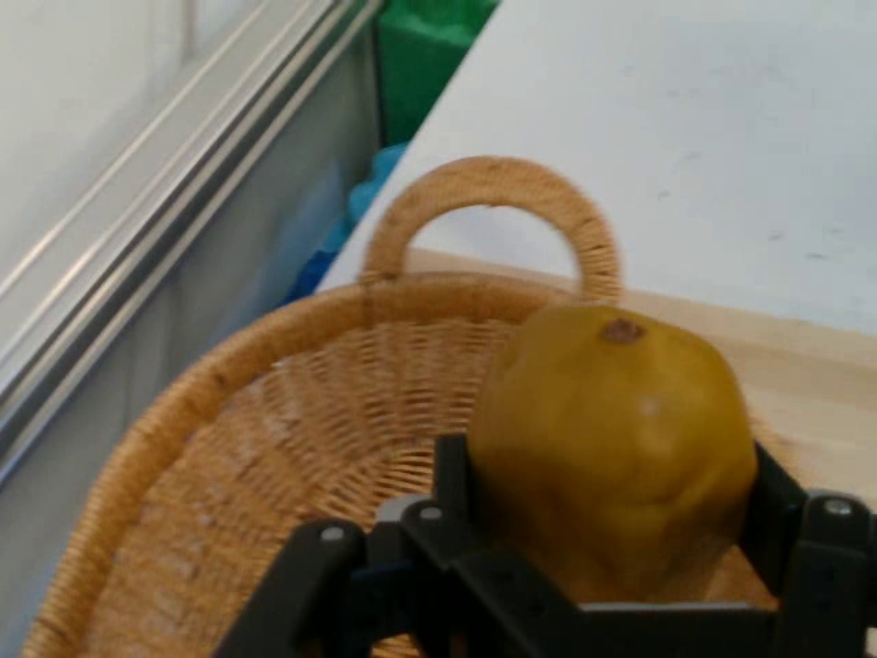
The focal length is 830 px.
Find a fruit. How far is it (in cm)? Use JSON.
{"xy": [613, 444], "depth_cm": 14.2}
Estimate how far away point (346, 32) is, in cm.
69.8
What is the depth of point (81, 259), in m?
0.50
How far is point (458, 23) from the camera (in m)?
0.74
